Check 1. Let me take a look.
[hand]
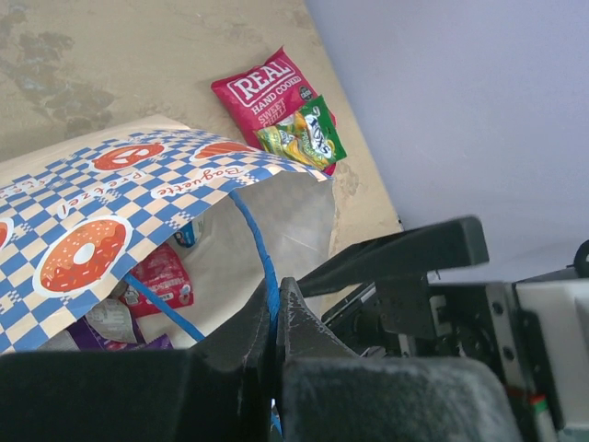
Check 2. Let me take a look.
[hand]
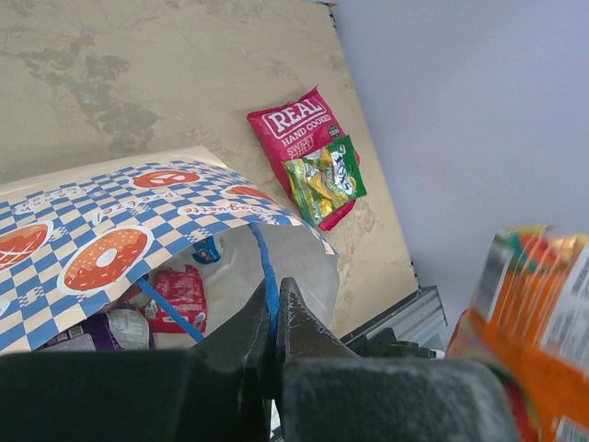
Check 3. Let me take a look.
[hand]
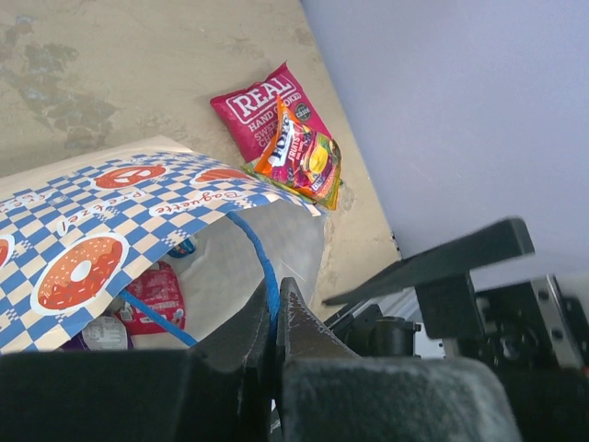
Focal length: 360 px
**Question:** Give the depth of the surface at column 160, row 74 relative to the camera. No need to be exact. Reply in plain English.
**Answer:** It's 0.55 m away.

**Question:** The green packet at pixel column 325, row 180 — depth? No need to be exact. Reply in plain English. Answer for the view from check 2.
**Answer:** Looks like 0.63 m.

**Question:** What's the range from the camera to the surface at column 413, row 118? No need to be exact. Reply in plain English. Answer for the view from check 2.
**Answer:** Maybe 0.80 m.

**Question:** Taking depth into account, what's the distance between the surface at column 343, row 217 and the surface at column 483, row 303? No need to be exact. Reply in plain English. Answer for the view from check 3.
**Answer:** About 0.52 m, straight-line.

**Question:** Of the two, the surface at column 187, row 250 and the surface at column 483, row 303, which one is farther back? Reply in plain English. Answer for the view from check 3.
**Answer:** I think the surface at column 187, row 250.

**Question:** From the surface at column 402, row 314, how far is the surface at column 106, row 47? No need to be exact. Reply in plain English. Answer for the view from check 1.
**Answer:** Around 0.53 m, point to point.

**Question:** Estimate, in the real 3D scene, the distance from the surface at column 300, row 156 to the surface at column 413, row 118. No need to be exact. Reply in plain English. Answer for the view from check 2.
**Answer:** About 0.33 m apart.

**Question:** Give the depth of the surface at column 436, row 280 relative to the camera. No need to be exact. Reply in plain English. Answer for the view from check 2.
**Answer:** 0.85 m or so.

